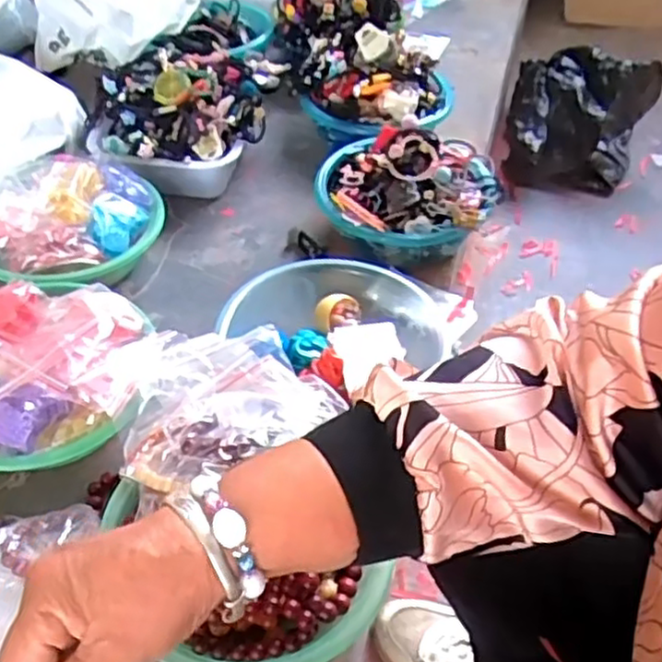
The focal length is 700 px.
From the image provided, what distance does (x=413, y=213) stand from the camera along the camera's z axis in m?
0.860

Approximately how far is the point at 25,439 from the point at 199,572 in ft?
1.309

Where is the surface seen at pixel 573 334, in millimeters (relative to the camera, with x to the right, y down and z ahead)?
(116, 2, 344)

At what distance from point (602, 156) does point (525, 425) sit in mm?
1301

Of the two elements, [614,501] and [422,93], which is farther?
[422,93]

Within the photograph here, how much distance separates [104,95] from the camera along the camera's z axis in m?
1.031

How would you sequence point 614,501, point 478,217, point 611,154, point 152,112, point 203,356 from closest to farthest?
point 614,501
point 203,356
point 478,217
point 152,112
point 611,154

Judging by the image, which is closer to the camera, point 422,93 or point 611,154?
point 422,93

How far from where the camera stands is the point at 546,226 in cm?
132.7

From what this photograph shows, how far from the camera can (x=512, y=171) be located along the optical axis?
4.575 feet

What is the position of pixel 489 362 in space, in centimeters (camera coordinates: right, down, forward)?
(7.7, 1.6, 34.6)

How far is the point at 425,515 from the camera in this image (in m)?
0.315

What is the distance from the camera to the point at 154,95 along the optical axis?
100.1 cm

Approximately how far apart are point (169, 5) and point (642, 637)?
1.250 metres

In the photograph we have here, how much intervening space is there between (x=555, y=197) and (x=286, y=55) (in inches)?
22.35

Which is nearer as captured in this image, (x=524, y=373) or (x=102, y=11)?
(x=524, y=373)

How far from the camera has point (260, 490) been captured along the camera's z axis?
30.0cm

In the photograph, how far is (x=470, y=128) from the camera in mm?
1216

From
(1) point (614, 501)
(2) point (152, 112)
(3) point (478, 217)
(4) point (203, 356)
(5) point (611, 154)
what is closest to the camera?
(1) point (614, 501)

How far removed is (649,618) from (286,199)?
0.855 metres

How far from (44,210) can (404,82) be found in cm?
52.5

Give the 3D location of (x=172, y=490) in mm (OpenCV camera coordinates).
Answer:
(-119, 120, 517)

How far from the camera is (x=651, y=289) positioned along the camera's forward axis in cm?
31.3
